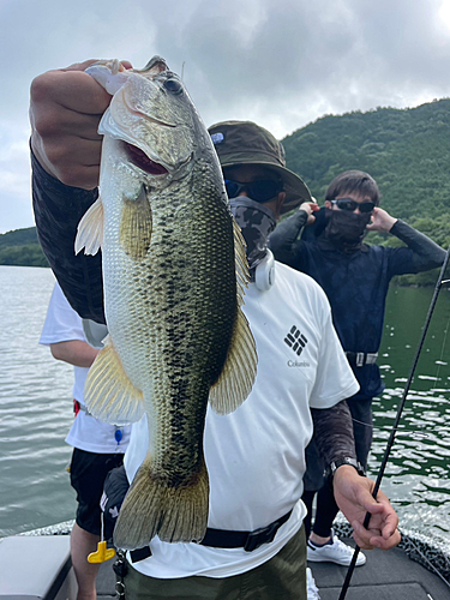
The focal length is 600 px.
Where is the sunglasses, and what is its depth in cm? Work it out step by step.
Pixel: (255, 189)
Edge pixels: (226, 189), (281, 190)
Size in pixels = √((281 - 226)² + (190 - 189)²) = 55 px
Physical size ≈ 12.8 cm
Distance from the camera = focal length · physical size / size in pixels = 600 · 12.8 / 55 = 139.6 cm
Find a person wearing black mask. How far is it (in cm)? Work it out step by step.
Pixel: (349, 311)
Edge pixels: (335, 559), (357, 171)
Size in pixels = √((357 - 335)² + (559 - 171)²) = 389 px
Physical size ≈ 144.9 cm
Distance from the camera = focal length · physical size / size in pixels = 600 · 144.9 / 389 = 223.5 cm
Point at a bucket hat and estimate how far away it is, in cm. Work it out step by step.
Pixel: (257, 153)
Edge pixels: (217, 123), (310, 198)
Size in pixels = √((310 - 217)² + (198 - 123)²) = 119 px
Physical size ≈ 27.0 cm
Distance from the camera = focal length · physical size / size in pixels = 600 · 27.0 / 119 = 136.1 cm
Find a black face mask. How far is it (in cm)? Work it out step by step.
Pixel: (253, 226)
Edge pixels: (245, 196), (261, 261)
Size in pixels = √((261 - 245)² + (261 - 196)²) = 67 px
Physical size ≈ 14.9 cm
Distance from the camera = focal length · physical size / size in pixels = 600 · 14.9 / 67 = 133.4 cm
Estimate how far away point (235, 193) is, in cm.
138.0
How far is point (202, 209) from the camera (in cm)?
92.3
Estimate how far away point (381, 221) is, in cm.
255.3
